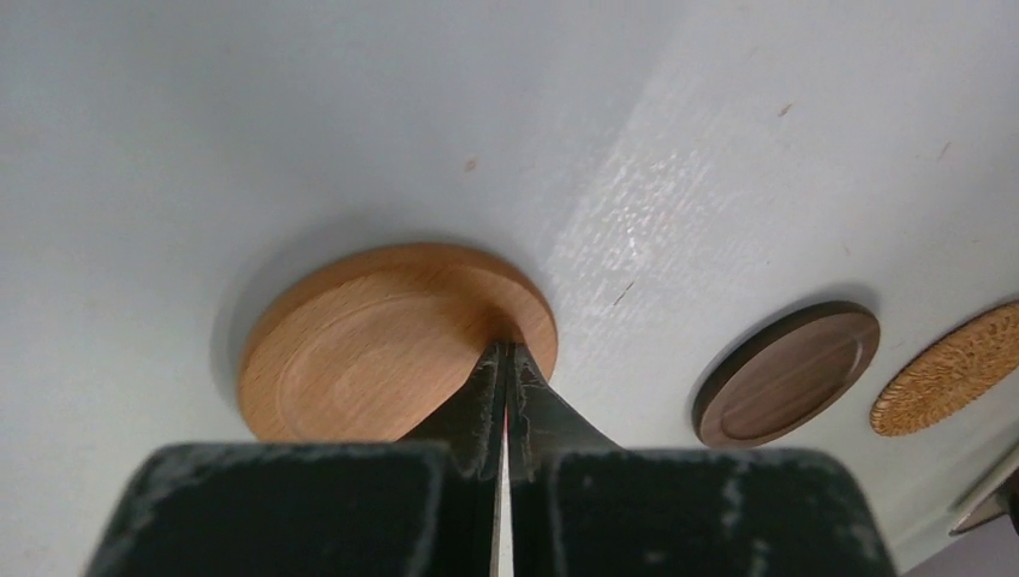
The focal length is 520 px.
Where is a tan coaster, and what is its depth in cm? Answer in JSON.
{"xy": [369, 339], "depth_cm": 13.3}
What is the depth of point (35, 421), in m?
0.124
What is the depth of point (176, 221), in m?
0.105
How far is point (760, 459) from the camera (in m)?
0.033
